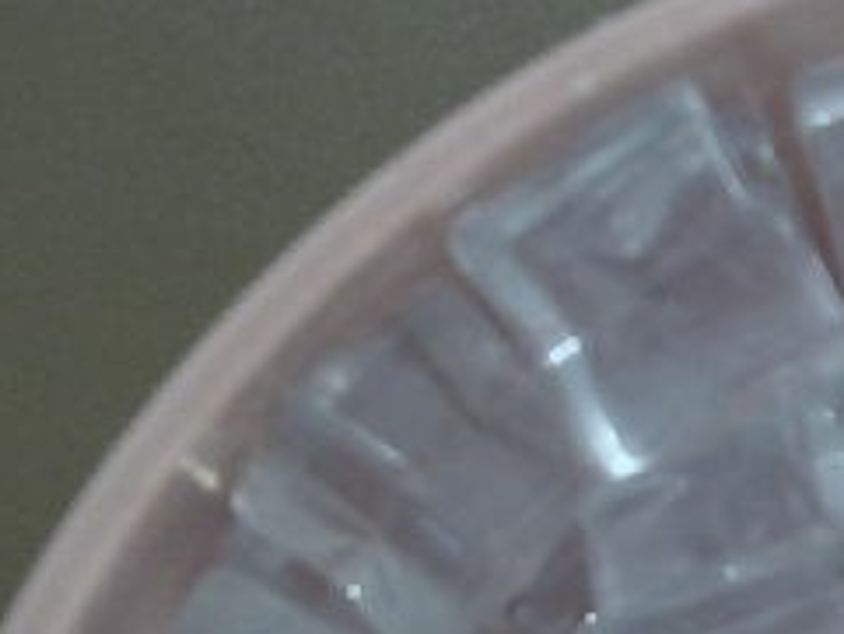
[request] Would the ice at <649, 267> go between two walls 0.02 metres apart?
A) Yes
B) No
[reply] B)
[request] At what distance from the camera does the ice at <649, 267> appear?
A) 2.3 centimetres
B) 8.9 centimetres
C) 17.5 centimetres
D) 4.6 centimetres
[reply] C)
